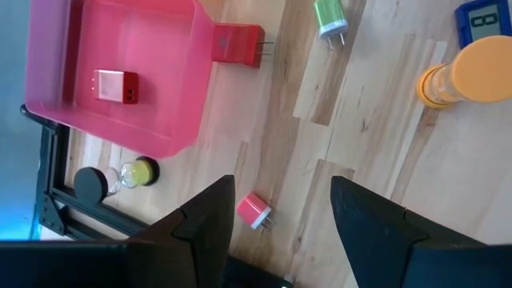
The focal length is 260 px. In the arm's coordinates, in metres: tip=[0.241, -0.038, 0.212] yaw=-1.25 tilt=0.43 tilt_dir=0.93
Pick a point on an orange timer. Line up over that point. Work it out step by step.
Orange timer: at (468, 72)
Spot straight below the gripper: (312, 162)
Error right in the image ≈ 0.113 m
Error up in the image ≈ 0.069 m
Image right, in the arm's axes = (cos(yaw), sin(yaw)) = (cos(-1.25), sin(-1.25)) = (0.315, -0.949)
Image up, in the arm's axes = (-sin(yaw), cos(yaw)) = (0.949, 0.315)
Move = error right × image right + error up × image up = 0.113 × (0.315, -0.949) + 0.069 × (0.949, 0.315) = (0.101, -0.086) m
Target = tip + move = (0.241, -0.038) + (0.101, -0.086) = (0.342, -0.124) m
Length of the move = √(0.101² + (-0.086)²) = 0.133 m
Already lined up (within 0.02 m)? 0.133 ≥ 0.02, so no
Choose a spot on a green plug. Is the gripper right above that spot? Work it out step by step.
Green plug: at (328, 15)
Spot straight below the gripper: (312, 162)
Error right in the image ≈ 0.021 m
Error up in the image ≈ 0.152 m
Image right, in the arm's axes = (cos(yaw), sin(yaw)) = (cos(-1.25), sin(-1.25)) = (0.315, -0.949)
Image up, in the arm's axes = (-sin(yaw), cos(yaw)) = (0.949, 0.315)
Move = error right × image right + error up × image up = 0.021 × (0.315, -0.949) + 0.152 × (0.949, 0.315) = (0.151, 0.028) m
Target = tip + move = (0.241, -0.038) + (0.151, 0.028) = (0.392, -0.010) m
Length of the move = √(0.151² + 0.028²) = 0.154 m
Lined up (within 0.02 m)? 0.154 ≥ 0.02, so no
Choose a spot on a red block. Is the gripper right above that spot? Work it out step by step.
Red block: at (238, 45)
Spot straight below the gripper: (312, 162)
Error right in the image ≈ -0.081 m
Error up in the image ≈ 0.137 m
Image right, in the arm's axes = (cos(yaw), sin(yaw)) = (cos(-1.25), sin(-1.25)) = (0.315, -0.949)
Image up, in the arm's axes = (-sin(yaw), cos(yaw)) = (0.949, 0.315)
Move = error right × image right + error up × image up = -0.081 × (0.315, -0.949) + 0.137 × (0.949, 0.315) = (0.104, 0.120) m
Target = tip + move = (0.241, -0.038) + (0.104, 0.120) = (0.345, 0.082) m
Length of the move = √(0.104² + 0.120²) = 0.159 m
Lined up (within 0.02 m)? 0.159 ≥ 0.02, so no
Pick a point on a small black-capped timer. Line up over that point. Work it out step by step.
Small black-capped timer: at (119, 176)
Spot straight below the gripper: (312, 162)
Error right in the image ≈ -0.243 m
Error up in the image ≈ -0.018 m
Image right, in the arm's axes = (cos(yaw), sin(yaw)) = (cos(-1.25), sin(-1.25)) = (0.315, -0.949)
Image up, in the arm's axes = (-sin(yaw), cos(yaw)) = (0.949, 0.315)
Move = error right × image right + error up × image up = -0.243 × (0.315, -0.949) + (-0.018) × (0.949, 0.315) = (-0.094, 0.225) m
Target = tip + move = (0.241, -0.038) + (-0.094, 0.225) = (0.147, 0.187) m
Length of the move = √((-0.094)² + 0.225²) = 0.244 m
Already lined up (within 0.02 m)? 0.244 ≥ 0.02, so no
